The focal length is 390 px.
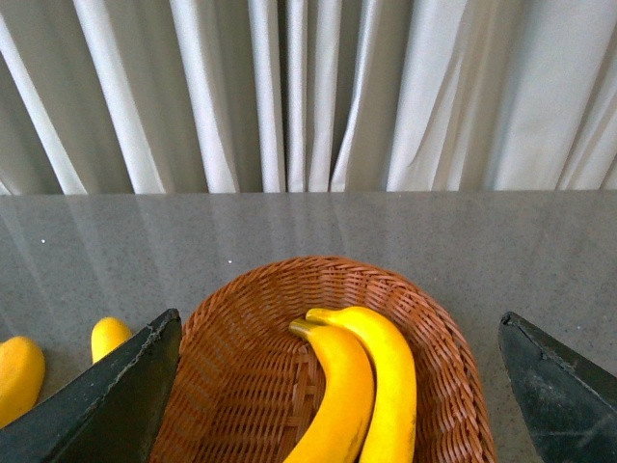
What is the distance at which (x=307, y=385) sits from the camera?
33.4 centimetres

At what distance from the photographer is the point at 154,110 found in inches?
24.32

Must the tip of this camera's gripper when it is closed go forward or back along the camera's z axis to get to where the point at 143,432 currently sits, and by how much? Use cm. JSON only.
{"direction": "back", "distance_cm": 2.0}

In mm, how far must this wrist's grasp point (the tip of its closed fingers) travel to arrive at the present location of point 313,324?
273

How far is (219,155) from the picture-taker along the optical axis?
0.641 meters

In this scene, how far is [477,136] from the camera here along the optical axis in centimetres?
62.2

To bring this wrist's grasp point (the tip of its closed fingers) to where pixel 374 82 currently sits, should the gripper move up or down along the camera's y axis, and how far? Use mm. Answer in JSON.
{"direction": "up", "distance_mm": 251}

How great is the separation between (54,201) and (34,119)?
0.140 meters

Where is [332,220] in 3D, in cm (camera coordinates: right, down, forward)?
(3.7, -2.4, 59.5)

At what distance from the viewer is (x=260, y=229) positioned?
0.580 metres

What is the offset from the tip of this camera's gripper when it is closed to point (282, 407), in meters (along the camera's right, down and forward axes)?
(-0.029, 0.120, 0.217)

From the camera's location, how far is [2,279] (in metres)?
0.489

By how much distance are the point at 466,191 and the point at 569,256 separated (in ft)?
0.665

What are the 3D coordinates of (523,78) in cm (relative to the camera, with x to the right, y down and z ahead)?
(31.7, -23.1, 56.0)

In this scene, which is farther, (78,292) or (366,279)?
(78,292)

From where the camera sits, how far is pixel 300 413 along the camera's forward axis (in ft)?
1.024

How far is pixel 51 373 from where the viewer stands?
0.368 meters

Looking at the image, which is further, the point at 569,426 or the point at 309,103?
the point at 309,103

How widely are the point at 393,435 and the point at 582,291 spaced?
0.336 metres

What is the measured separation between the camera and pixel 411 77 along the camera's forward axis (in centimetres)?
55.1

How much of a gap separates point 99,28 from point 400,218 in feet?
1.665

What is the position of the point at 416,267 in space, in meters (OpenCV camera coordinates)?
(0.139, 0.041, 0.492)

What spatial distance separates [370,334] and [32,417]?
29.5 cm

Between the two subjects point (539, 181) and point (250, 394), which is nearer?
point (250, 394)

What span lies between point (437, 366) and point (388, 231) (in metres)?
0.280

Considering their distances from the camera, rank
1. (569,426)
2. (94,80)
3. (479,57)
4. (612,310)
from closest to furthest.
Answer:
(569,426), (612,310), (479,57), (94,80)

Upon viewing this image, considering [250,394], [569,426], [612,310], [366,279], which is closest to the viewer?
[569,426]
